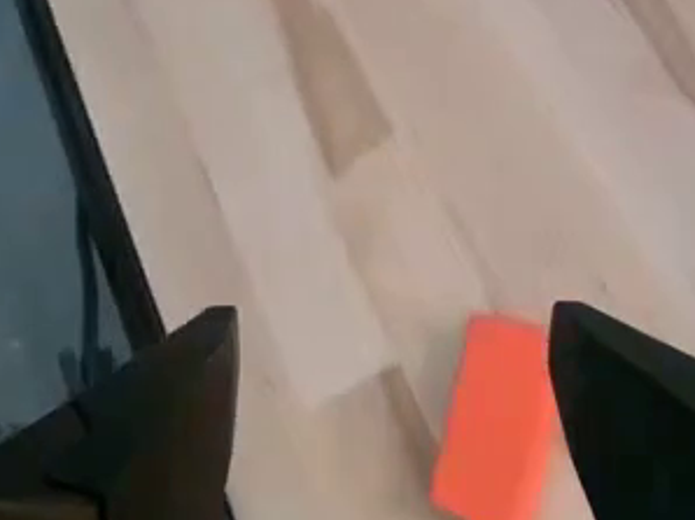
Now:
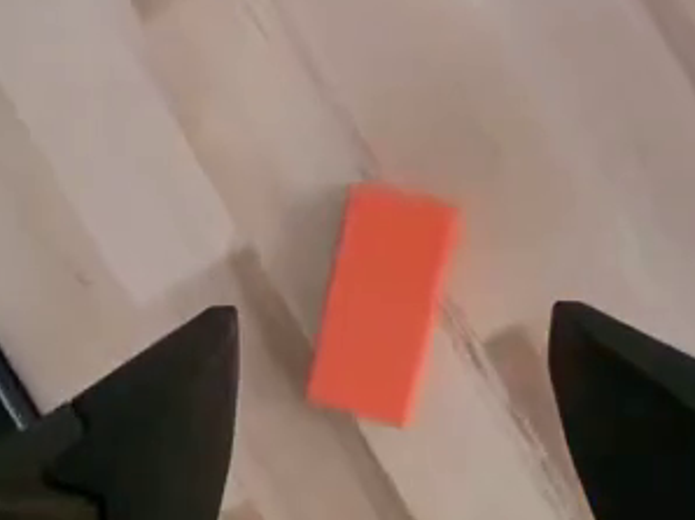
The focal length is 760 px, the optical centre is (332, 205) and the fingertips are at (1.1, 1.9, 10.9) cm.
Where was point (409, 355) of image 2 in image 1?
[518, 469]
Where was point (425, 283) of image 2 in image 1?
[535, 401]
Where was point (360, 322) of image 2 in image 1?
[476, 434]
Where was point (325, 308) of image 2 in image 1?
[449, 422]
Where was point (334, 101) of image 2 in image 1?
[470, 244]
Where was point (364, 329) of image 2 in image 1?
[480, 441]
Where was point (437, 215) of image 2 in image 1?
[543, 340]
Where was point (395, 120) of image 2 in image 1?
[518, 259]
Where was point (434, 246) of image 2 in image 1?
[543, 368]
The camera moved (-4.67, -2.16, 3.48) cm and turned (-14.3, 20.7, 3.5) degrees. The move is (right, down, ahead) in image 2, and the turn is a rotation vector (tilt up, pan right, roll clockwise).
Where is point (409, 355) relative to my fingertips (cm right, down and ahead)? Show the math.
Same point in image 1: (518, 469)
Lens distortion: small
Corrected for the turn = (518, 469) rotated by (14.3, -20.7, -3.5) degrees = (245, 262)
Shift in x = 245 - 409 = -164 px
Pixels from centre = 245 - 332 = -87 px
Depth = (focal length * move right - pixels from centre * move ahead) / shift = (760 * (-4.67) - (-87) * 3.48) / (-164) = (-3549.2 - (-302.76)) / (-164) = -3246.44 / (-164) = 19.8 cm
Right of the camera = (x - centre x) * depth / focal length = (409 - 332) * 19.8 / 760 = 2.0 cm
Down from the camera = (y - centre y) * depth / focal length = (355 - 205) * 19.8 / 760 = 3.9 cm
From the fingertips = (right, down, depth) - fingertips = (2.0, 3.9, 19.8) - (1.1, 1.9, 10.9) = (0.9, 2.0, 8.9) cm
Between the fingers? no
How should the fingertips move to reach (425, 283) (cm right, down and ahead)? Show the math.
Same point in image 1: (535, 401)
Lens distortion: small
Corrected for the turn = (535, 401) rotated by (14.3, -20.7, -3.5) degrees = (258, 199)
Shift in x = 258 - 425 = -167 px
Pixels from centre = 258 - 332 = -74 px
Depth = (focal length * move right - pixels from centre * move ahead) / shift = (760 * (-4.67) - (-74) * 3.48) / (-167) = (-3549.2 - (-257.52)) / (-167) = -3291.68 / (-167) = 19.7 cm
Right of the camera = (x - centre x) * depth / focal length = (425 - 332) * 19.7 / 760 = 2.4 cm
Down from the camera = (y - centre y) * depth / focal length = (283 - 205) * 19.7 / 760 = 2.0 cm
From the fingertips = (right, down, depth) - fingertips = (2.4, 2.0, 19.7) - (1.1, 1.9, 10.9) = (1.3, 0.1, 8.8) cm
Between the fingers? no
